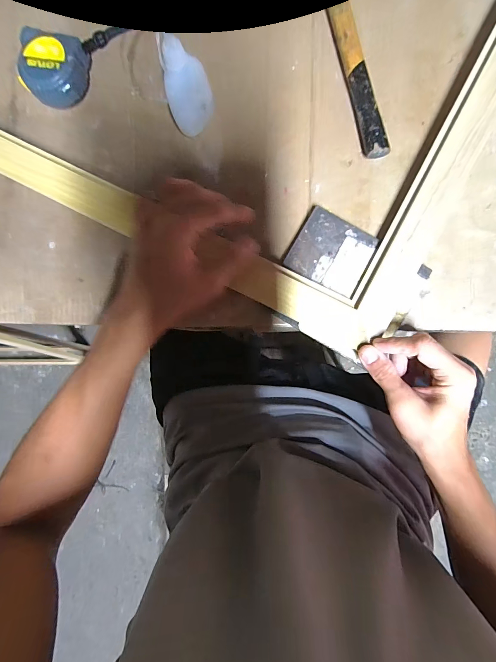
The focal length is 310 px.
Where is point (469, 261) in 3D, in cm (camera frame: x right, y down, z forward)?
(22.0, -6.9, 31.2)

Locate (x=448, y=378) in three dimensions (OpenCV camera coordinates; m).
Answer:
(0.161, 0.038, 0.252)

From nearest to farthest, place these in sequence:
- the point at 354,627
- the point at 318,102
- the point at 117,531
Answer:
the point at 354,627, the point at 318,102, the point at 117,531

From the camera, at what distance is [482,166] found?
0.31 metres

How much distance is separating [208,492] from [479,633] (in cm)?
22.0

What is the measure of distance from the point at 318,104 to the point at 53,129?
28.6cm

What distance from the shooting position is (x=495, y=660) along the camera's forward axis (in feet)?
0.59

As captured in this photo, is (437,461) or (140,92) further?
(140,92)

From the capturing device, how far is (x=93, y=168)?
336mm

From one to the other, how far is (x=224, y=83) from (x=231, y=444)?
40.1cm

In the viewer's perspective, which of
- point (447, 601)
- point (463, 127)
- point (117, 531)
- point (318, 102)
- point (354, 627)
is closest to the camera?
point (354, 627)

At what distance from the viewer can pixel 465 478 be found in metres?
0.26

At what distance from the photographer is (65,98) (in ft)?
1.06

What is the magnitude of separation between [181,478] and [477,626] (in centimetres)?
29.7

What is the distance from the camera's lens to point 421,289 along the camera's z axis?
0.31 meters

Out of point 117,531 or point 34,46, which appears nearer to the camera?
point 34,46

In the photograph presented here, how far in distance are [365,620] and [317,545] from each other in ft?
0.16

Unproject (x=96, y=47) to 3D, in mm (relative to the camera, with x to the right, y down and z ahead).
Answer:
(-161, -302, 335)

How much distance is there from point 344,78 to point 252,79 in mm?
94

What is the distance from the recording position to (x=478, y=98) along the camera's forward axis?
0.28m

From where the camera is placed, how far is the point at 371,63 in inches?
12.32

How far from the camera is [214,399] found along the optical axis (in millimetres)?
436

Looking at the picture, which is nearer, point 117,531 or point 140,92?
point 140,92
